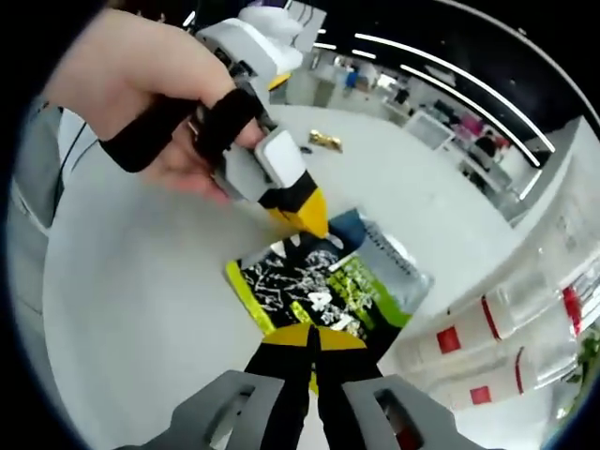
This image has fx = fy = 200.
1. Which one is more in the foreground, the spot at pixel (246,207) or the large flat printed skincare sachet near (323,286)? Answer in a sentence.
Comparing the spot at pixel (246,207) with the large flat printed skincare sachet near (323,286), the nearer to the camera is the large flat printed skincare sachet near (323,286).
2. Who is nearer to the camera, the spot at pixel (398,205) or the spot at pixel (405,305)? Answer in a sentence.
Of the spot at pixel (398,205) and the spot at pixel (405,305), the camera is closer to the spot at pixel (405,305).
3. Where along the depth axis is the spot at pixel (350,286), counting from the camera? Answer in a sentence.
The spot at pixel (350,286) appears at a camera distance of 14.5 cm.
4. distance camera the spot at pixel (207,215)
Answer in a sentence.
The distance between the lens and the spot at pixel (207,215) is 15.5 cm.
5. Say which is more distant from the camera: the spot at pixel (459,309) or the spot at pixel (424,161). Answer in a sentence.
Of the spot at pixel (459,309) and the spot at pixel (424,161), the more distant from the viewpoint is the spot at pixel (424,161).
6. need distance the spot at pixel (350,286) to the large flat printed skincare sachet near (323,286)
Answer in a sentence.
In the real scene, the spot at pixel (350,286) and the large flat printed skincare sachet near (323,286) are separated by 2.1 cm, point to point.
